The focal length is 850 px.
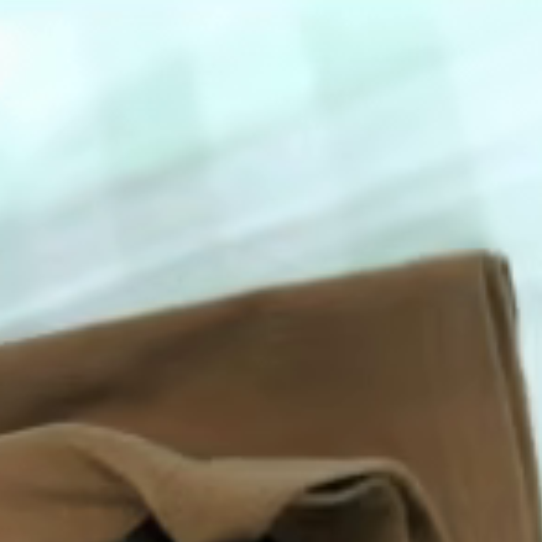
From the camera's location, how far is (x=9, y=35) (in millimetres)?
324

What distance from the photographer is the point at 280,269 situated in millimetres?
266

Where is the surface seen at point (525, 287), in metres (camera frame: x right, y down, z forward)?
(0.068, 0.005, 0.239)

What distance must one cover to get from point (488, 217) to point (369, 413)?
0.209ft

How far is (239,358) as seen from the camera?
0.844 feet

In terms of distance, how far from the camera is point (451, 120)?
0.253 m

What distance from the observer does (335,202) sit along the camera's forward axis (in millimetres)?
263

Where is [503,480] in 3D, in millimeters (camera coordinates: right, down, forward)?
(61, 56, 229)

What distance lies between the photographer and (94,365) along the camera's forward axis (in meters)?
0.268

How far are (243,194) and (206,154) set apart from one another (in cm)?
2.0

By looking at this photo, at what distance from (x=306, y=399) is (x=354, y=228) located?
53 millimetres

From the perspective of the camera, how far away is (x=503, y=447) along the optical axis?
0.231m

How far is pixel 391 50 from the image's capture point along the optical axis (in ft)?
0.864

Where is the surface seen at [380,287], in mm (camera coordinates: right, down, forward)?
(31, 5, 249)

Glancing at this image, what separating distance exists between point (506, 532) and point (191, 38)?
0.184 meters

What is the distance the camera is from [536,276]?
9.36 inches

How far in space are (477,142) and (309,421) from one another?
91 millimetres

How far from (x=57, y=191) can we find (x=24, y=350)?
62mm
